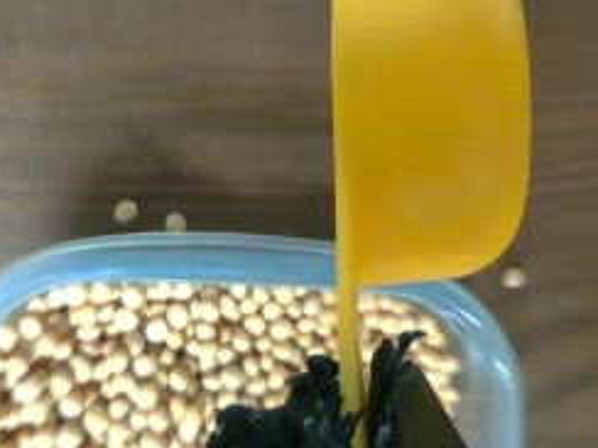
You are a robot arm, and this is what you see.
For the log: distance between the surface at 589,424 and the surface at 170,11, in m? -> 0.223 meters
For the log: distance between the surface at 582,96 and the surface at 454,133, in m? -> 0.226 meters
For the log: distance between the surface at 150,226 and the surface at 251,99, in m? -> 0.057 meters
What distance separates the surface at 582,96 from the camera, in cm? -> 30.2 centimeters
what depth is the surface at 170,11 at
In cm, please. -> 27.8 centimeters
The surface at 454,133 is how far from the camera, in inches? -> 3.9 inches
